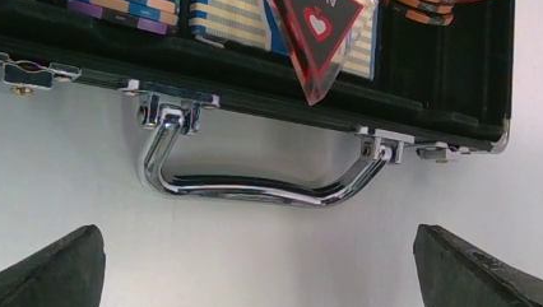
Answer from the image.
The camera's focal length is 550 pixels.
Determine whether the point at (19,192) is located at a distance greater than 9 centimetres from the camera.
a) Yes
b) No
a) Yes

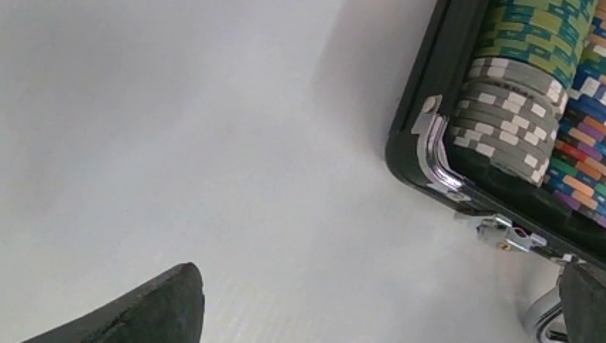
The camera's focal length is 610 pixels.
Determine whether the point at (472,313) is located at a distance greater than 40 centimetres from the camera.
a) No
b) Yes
a) No

